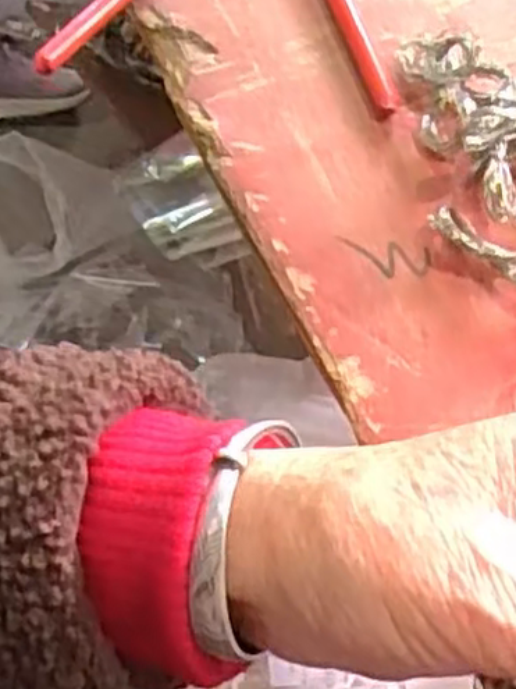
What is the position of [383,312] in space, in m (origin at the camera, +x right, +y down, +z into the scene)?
(0.040, -0.010, 0.299)

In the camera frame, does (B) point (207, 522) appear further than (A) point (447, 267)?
No

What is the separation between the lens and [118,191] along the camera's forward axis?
2.333ft

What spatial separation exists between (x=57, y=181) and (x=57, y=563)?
1.727 ft

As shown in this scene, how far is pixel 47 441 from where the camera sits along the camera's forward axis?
22.7 centimetres

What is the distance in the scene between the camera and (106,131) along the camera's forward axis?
1.10m

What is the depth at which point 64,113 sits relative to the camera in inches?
42.74

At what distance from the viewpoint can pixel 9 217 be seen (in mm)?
848

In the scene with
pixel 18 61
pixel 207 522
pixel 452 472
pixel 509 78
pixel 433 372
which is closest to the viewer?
pixel 452 472

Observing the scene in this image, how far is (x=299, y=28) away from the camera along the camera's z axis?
36.9 cm

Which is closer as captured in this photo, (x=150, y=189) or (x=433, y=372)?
(x=433, y=372)

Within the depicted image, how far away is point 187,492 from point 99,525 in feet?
0.08

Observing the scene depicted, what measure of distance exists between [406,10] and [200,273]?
0.983 ft

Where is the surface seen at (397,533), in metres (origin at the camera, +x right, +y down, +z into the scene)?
(0.028, 0.038, 0.190)

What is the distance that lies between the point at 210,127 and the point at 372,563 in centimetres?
20.3

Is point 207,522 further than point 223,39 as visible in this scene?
No

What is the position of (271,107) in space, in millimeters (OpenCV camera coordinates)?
(5, -89, 349)

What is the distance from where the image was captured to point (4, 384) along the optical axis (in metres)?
0.24

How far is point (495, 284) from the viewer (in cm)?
29.8

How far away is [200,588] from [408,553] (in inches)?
2.01

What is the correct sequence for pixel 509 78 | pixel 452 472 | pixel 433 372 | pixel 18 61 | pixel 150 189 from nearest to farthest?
pixel 452 472 < pixel 433 372 < pixel 509 78 < pixel 150 189 < pixel 18 61

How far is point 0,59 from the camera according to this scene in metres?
1.04

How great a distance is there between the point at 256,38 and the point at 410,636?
25.9 centimetres
